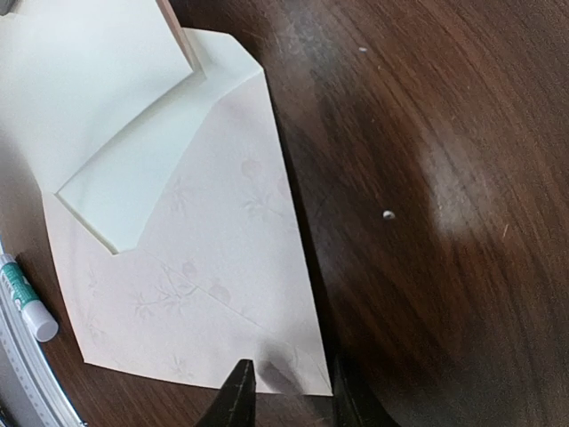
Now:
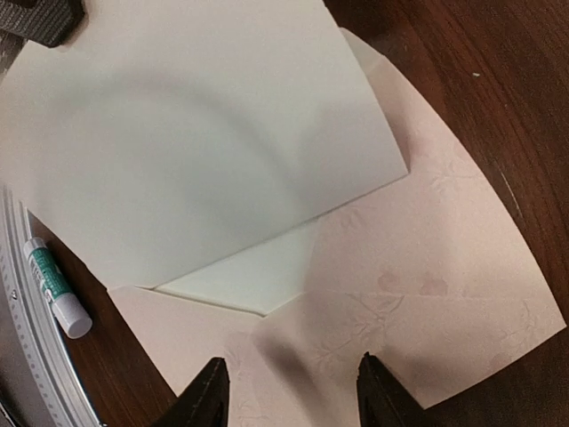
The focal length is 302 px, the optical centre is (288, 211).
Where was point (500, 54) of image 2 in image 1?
[374, 16]
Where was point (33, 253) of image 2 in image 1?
[3, 268]
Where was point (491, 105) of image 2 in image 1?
[363, 69]
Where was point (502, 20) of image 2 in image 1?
out of view
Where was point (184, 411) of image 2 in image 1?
on the gripper
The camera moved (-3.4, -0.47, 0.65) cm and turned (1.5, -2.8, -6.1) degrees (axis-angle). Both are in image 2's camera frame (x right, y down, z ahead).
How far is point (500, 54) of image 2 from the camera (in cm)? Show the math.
Same point in image 1: (374, 16)
Lens distortion: too large to triangulate
Depth ≈ 7.6 cm
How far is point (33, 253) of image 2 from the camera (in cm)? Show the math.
Same point in image 1: (3, 268)
Lens distortion: too large to triangulate
Depth ≈ 15.8 cm
